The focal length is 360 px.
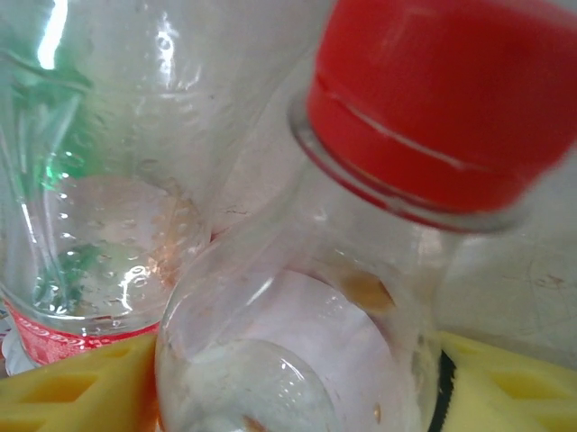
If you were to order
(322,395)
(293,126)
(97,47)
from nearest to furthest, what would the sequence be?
1. (322,395)
2. (293,126)
3. (97,47)

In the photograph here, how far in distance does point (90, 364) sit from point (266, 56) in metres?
0.080

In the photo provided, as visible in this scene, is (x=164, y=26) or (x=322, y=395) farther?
(x=164, y=26)

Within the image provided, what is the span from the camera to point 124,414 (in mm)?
70

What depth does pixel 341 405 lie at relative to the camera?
70 millimetres

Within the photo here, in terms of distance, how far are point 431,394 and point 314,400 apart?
0.030 meters

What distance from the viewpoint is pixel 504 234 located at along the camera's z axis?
0.074 metres

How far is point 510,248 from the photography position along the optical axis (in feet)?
0.247

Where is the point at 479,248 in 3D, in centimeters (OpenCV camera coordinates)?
(4.4, 0.7, 7.9)

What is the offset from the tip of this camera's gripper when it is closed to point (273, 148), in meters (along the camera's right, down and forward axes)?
(-0.004, -0.055, 0.007)

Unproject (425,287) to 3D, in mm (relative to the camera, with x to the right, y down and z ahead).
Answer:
(36, 18, 90)

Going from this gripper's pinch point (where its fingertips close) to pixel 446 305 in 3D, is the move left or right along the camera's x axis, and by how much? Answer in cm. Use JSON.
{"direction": "right", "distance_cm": 4.0}

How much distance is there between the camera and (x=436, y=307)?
0.302 ft

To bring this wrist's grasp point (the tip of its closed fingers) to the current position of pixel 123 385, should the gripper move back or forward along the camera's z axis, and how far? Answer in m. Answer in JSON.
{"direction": "back", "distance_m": 0.023}

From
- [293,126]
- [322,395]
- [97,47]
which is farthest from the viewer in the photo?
[97,47]

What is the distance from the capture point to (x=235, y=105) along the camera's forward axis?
100 mm

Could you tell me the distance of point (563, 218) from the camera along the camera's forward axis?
0.067 metres

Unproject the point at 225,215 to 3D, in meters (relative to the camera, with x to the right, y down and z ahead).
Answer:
(-0.021, -0.001, 0.126)

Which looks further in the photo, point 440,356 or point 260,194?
point 260,194

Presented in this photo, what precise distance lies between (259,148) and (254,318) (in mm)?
49

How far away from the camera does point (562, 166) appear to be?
6.3cm

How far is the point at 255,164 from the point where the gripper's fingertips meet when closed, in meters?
0.054

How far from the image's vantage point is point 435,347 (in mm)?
81

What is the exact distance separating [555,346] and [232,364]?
72 millimetres

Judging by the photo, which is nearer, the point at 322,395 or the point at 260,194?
the point at 322,395
